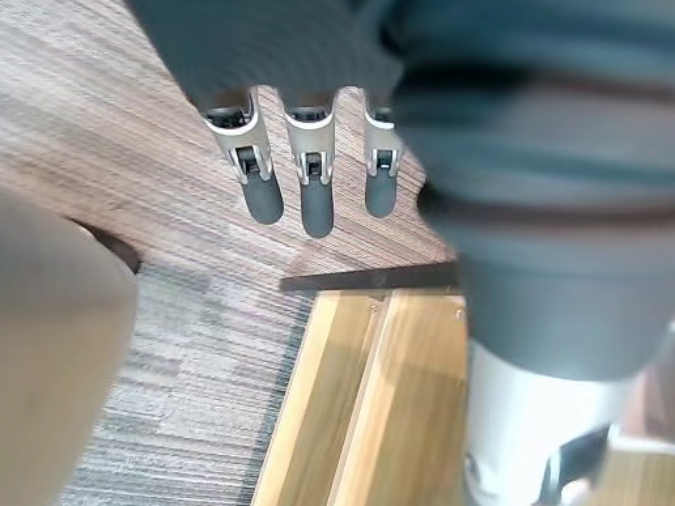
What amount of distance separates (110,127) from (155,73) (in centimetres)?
9.3

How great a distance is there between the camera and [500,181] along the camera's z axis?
0.05 m

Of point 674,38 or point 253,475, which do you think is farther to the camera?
point 253,475

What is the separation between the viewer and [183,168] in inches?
21.27

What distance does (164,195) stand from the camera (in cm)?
52.6

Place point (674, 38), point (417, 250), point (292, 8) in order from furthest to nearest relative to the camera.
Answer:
point (417, 250), point (292, 8), point (674, 38)

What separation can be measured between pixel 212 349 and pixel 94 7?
456 millimetres

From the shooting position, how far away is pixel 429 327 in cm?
35.0

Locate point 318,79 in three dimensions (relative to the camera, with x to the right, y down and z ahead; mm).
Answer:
(-4, -34, 79)

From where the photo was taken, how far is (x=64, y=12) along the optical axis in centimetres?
48.8

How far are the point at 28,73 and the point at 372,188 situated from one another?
1.655ft

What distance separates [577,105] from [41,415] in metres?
0.22

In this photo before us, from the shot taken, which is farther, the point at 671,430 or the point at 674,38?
the point at 671,430

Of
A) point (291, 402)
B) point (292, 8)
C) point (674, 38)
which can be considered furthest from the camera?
point (291, 402)

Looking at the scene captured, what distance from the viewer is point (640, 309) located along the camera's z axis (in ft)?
0.17

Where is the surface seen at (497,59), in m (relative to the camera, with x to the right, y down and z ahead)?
(0.019, -0.022, 0.048)

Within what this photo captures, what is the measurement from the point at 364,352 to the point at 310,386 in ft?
0.29

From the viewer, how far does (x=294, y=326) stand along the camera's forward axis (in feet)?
1.97

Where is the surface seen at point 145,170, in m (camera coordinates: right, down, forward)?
(-0.249, -0.106, 0.518)

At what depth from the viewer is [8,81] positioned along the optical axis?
459 millimetres

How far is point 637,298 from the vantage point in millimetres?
50

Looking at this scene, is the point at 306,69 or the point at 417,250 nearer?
the point at 306,69

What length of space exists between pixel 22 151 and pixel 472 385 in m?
0.57
